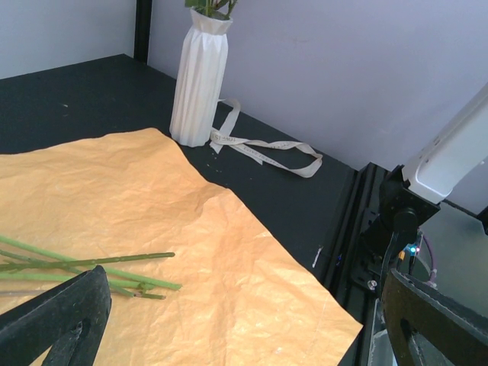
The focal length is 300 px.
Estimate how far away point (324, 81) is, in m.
0.717
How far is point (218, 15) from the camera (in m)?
0.482
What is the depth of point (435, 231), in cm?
62.0
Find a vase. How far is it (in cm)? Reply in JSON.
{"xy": [206, 47], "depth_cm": 48.1}
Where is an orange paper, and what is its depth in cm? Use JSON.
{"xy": [119, 194], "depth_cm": 45.3}
